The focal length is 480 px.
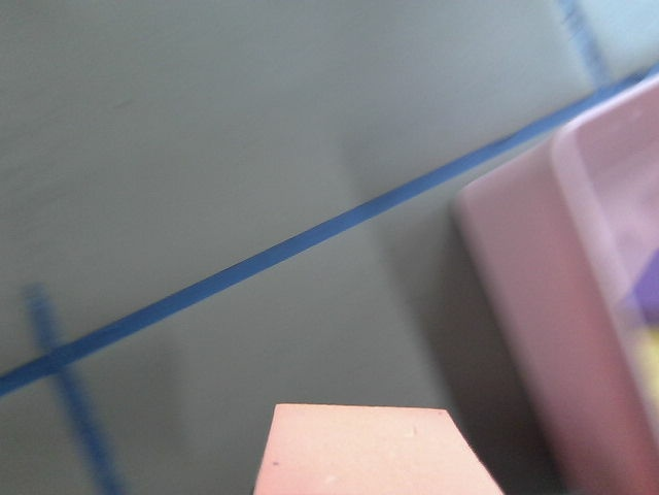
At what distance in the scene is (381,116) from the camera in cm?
29.1

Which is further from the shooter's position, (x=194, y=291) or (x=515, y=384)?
(x=515, y=384)

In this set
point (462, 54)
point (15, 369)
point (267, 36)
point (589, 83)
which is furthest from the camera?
point (589, 83)

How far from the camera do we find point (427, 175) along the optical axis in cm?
29.4

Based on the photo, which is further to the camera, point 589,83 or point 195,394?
point 589,83

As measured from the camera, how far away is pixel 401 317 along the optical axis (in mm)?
280

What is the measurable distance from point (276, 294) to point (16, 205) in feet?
0.445

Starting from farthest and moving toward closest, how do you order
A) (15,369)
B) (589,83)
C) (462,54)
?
(589,83) > (462,54) > (15,369)

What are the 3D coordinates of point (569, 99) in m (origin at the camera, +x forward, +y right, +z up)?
(0.326, 0.164, 0.103)

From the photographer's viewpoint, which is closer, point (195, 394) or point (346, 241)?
point (195, 394)

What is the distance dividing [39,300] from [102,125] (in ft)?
0.308

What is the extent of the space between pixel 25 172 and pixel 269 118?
0.127 m

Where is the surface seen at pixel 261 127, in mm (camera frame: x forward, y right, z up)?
(271, -39, 69)

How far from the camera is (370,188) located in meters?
0.284

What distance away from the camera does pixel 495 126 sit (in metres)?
0.310

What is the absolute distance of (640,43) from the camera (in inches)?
13.59

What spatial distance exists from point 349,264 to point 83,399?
0.499ft

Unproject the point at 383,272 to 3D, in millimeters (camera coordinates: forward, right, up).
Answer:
(280, 31, -13)

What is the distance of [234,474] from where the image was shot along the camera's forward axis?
0.812 feet

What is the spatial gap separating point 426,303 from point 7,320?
219 millimetres

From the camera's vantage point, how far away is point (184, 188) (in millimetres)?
256

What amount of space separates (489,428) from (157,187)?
23.6 centimetres

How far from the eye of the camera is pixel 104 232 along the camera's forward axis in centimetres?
24.4
